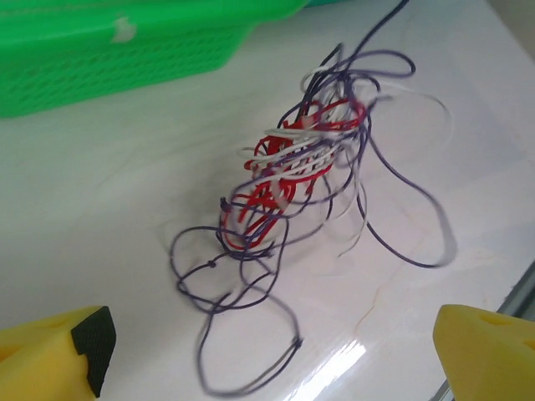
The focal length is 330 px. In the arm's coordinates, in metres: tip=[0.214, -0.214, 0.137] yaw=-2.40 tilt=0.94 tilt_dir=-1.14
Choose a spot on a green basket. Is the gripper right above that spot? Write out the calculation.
Green basket: at (69, 50)
Where the gripper would land: (194, 337)
Error right in the picture ≈ -0.081 m
Error up in the picture ≈ 0.113 m
Picture right, in the arm's axes = (cos(yaw), sin(yaw)) = (cos(-2.40), sin(-2.40)) = (-0.737, -0.675)
Picture up, in the arm's axes = (-sin(yaw), cos(yaw)) = (0.675, -0.737)
Move = error right × picture right + error up × picture up = -0.081 × (-0.737, -0.675) + 0.113 × (0.675, -0.737) = (0.136, -0.029) m
New position = tip + move = (0.214, -0.214) + (0.136, -0.029) = (0.350, -0.243) m
Distance to move = √(0.136² + (-0.029)²) = 0.139 m
Lined up (within 0.02 m)? 0.139 ≥ 0.02, so no
